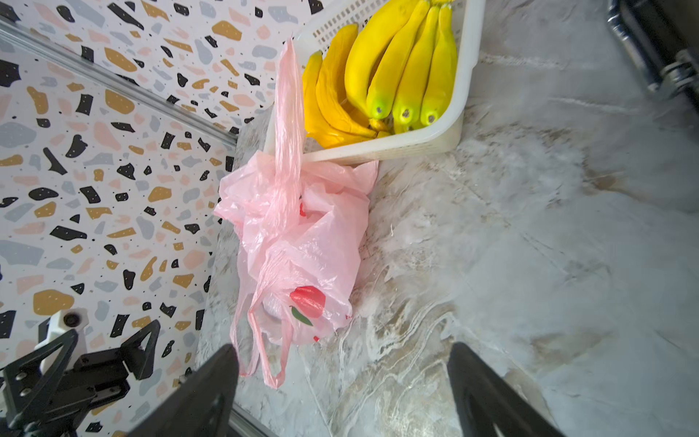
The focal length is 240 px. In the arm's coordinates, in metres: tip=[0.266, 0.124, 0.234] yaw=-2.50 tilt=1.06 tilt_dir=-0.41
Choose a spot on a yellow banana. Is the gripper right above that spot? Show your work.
Yellow banana: at (416, 73)
Going straight down, the gripper lands at: (488, 339)
Gap right in the picture ≈ 0.002 m
Gap up in the picture ≈ 0.248 m
Picture right, in the arm's axes = (cos(yaw), sin(yaw)) = (cos(-2.50), sin(-2.50)) = (-0.801, -0.598)
Picture up, in the arm's axes = (-sin(yaw), cos(yaw)) = (0.598, -0.801)
Move = gap right * picture right + gap up * picture up = 0.002 * (-0.801, -0.598) + 0.248 * (0.598, -0.801) = (0.147, -0.200) m
New position = tip + move = (0.266, 0.124) + (0.147, -0.200) = (0.413, -0.076) m
Length of the move = sqrt(0.147^2 + (-0.200)^2) = 0.248 m
Lined up (within 0.02 m)? 0.248 >= 0.02, so no
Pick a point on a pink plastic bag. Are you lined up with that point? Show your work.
Pink plastic bag: at (297, 211)
Going straight down, the gripper lands at: (488, 339)
Gap right in the picture ≈ -0.179 m
Gap up in the picture ≈ 0.143 m
Picture right, in the arm's axes = (cos(yaw), sin(yaw)) = (cos(-2.50), sin(-2.50)) = (-0.801, -0.598)
Picture up, in the arm's axes = (-sin(yaw), cos(yaw)) = (0.598, -0.801)
Move = gap right * picture right + gap up * picture up = -0.179 * (-0.801, -0.598) + 0.143 * (0.598, -0.801) = (0.229, -0.008) m
New position = tip + move = (0.266, 0.124) + (0.229, -0.008) = (0.495, 0.116) m
Length of the move = sqrt(0.229^2 + (-0.008)^2) = 0.229 m
Lined up (within 0.02 m)? 0.229 >= 0.02, so no
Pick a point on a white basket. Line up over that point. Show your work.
White basket: at (382, 150)
Going straight down, the gripper lands at: (488, 339)
Gap right in the picture ≈ -0.045 m
Gap up in the picture ≈ 0.175 m
Picture right, in the arm's axes = (cos(yaw), sin(yaw)) = (cos(-2.50), sin(-2.50)) = (-0.801, -0.598)
Picture up, in the arm's axes = (-sin(yaw), cos(yaw)) = (0.598, -0.801)
Move = gap right * picture right + gap up * picture up = -0.045 * (-0.801, -0.598) + 0.175 * (0.598, -0.801) = (0.141, -0.113) m
New position = tip + move = (0.266, 0.124) + (0.141, -0.113) = (0.407, 0.011) m
Length of the move = sqrt(0.141^2 + (-0.113)^2) = 0.181 m
Already lined up (within 0.02 m)? 0.181 >= 0.02, so no
